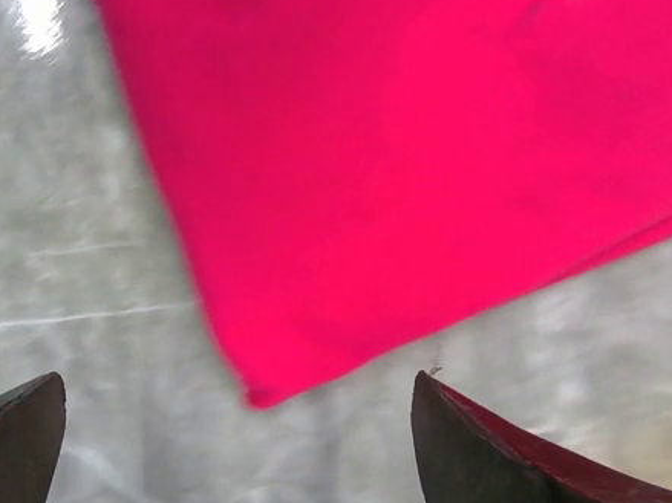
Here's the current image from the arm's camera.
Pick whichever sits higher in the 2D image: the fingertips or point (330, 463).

the fingertips

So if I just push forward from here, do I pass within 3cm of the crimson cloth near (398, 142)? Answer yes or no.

no

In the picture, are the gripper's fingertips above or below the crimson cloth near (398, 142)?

below

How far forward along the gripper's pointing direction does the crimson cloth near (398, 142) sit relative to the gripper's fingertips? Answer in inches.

about 3.4in

